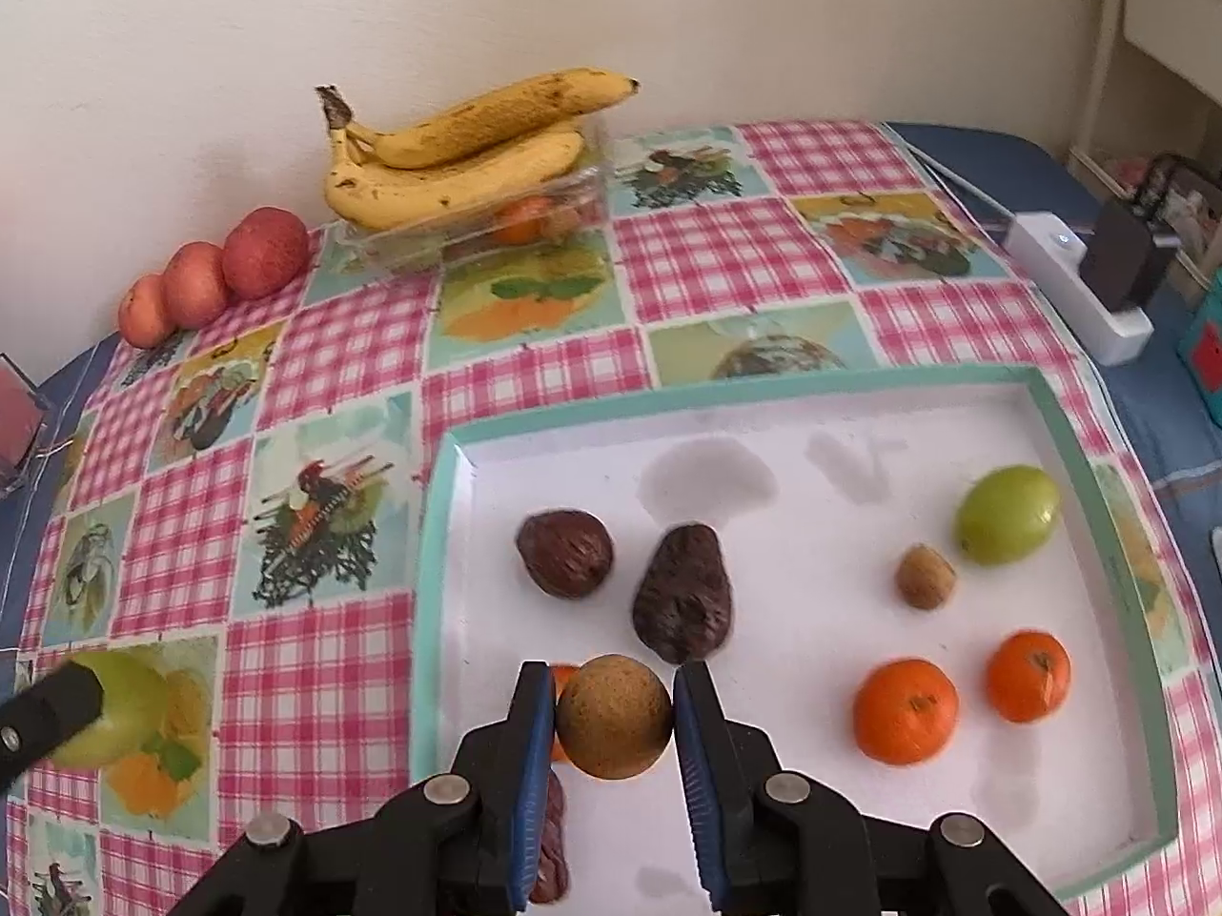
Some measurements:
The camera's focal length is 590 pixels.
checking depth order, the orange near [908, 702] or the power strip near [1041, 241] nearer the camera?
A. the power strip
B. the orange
B
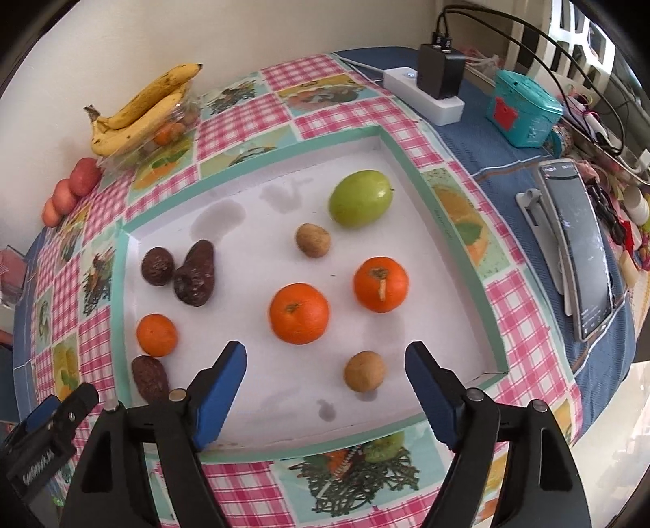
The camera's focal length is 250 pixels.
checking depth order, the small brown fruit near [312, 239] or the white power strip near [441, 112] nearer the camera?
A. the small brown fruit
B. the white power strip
A
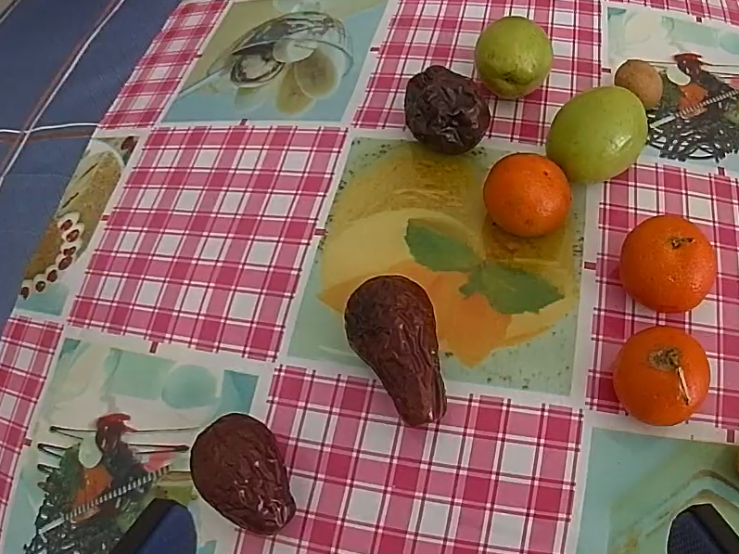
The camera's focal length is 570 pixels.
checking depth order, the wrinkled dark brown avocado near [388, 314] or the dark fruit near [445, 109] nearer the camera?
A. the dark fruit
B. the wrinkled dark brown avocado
B
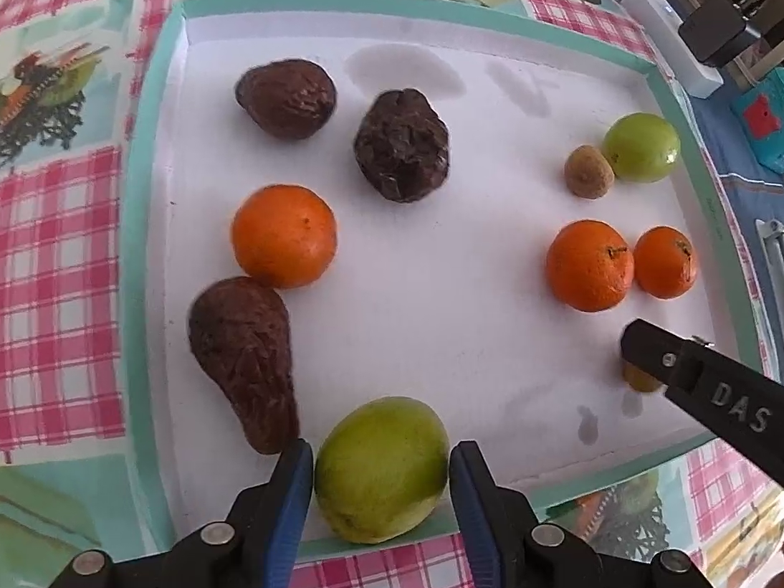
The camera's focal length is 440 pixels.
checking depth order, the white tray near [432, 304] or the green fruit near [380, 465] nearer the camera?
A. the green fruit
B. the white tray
A
